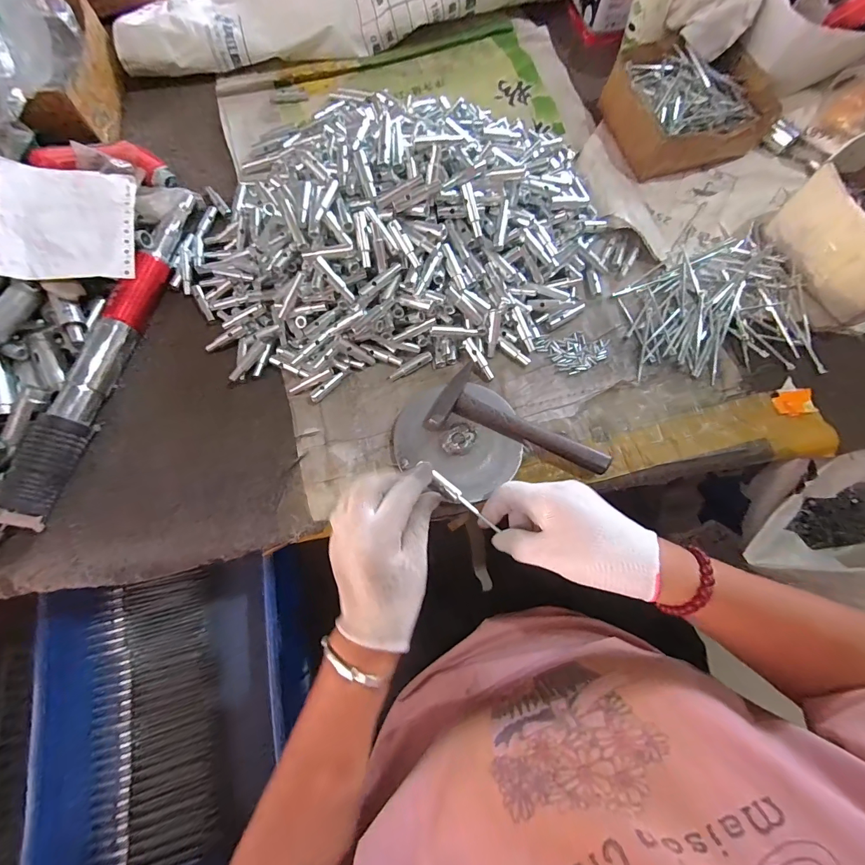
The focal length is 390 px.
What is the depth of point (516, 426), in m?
0.383
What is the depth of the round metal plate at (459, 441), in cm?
39.8
